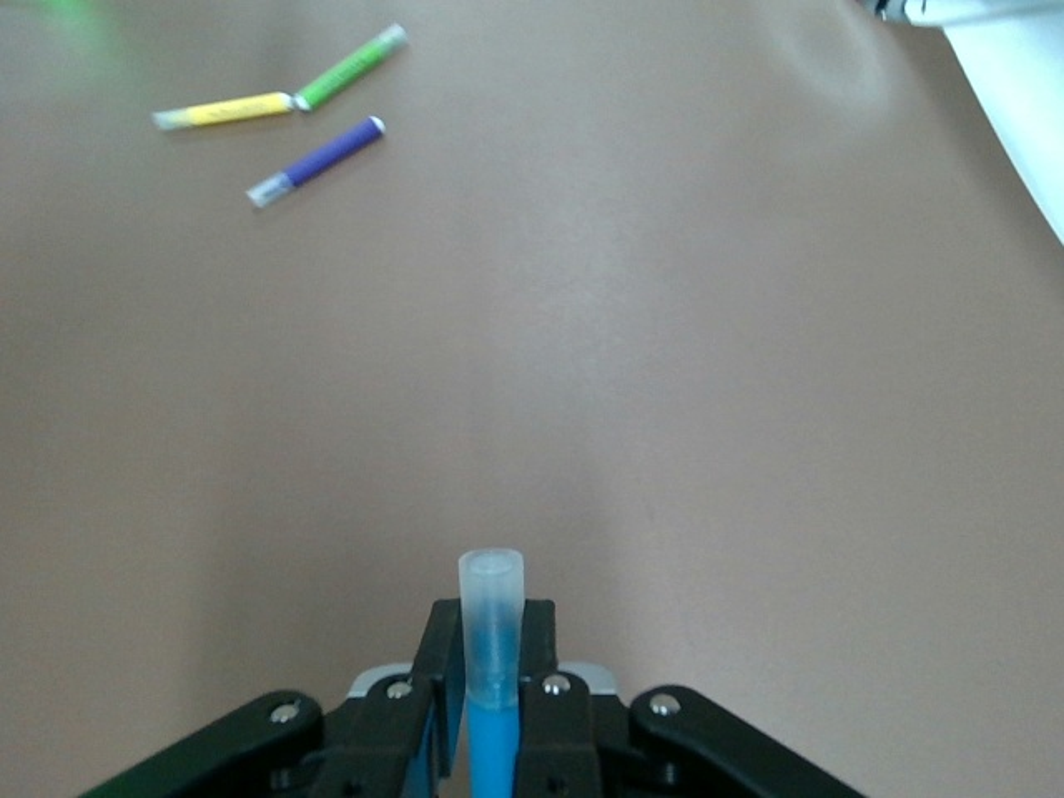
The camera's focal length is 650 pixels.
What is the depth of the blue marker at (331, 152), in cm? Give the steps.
True size: about 13.1 cm
Endpoints: (251, 201), (381, 123)
Apparent size = sqrt((381 - 251)^2 + (201 - 123)^2) = 152 px
Depth = focal length * true size / apparent size = 650 * 13.1 / 152 = 56.0 cm
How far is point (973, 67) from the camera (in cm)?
52.4
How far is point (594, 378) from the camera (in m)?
0.431
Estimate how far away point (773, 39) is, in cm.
57.7
